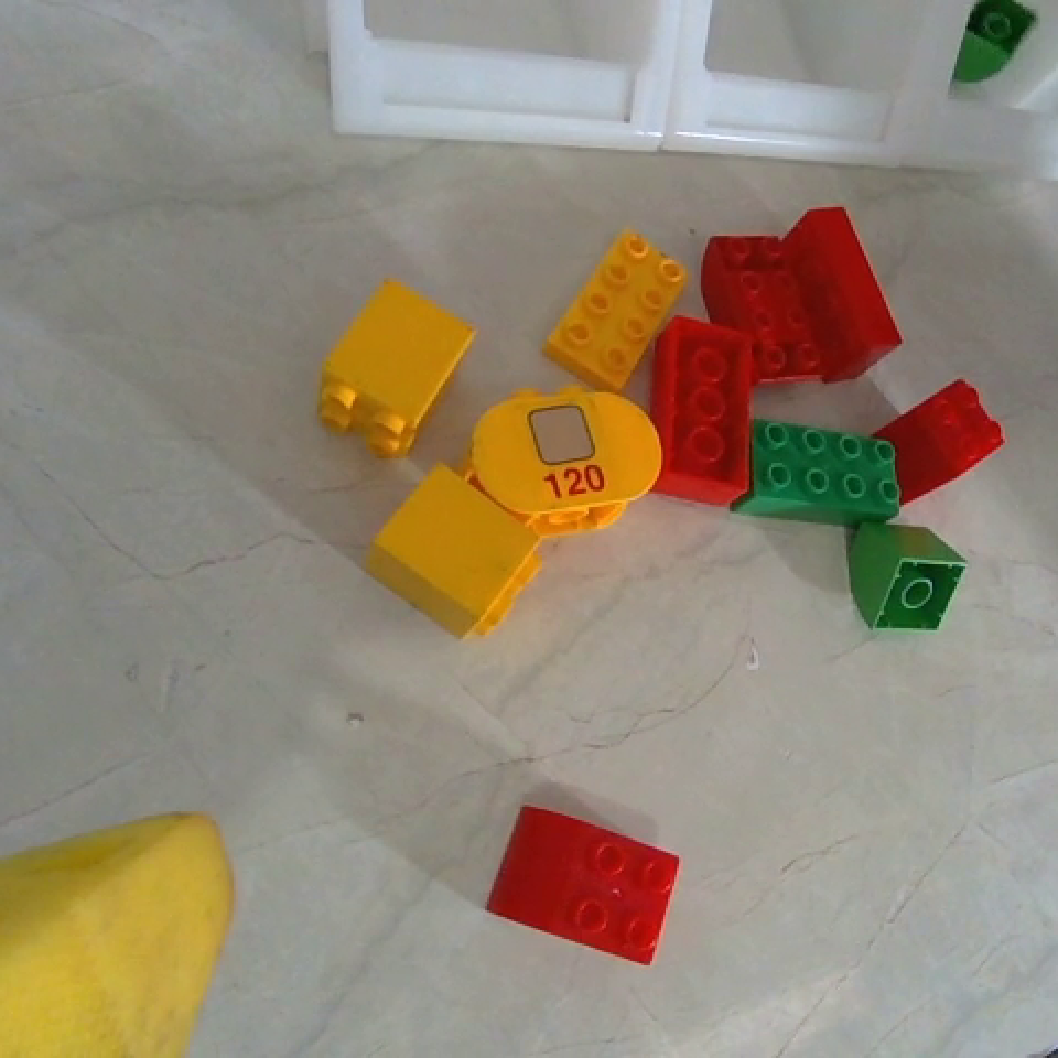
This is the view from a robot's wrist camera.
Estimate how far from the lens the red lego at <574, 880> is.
About 25.0 cm
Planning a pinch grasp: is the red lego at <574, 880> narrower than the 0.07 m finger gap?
Yep
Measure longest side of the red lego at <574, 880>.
About 4.9 cm
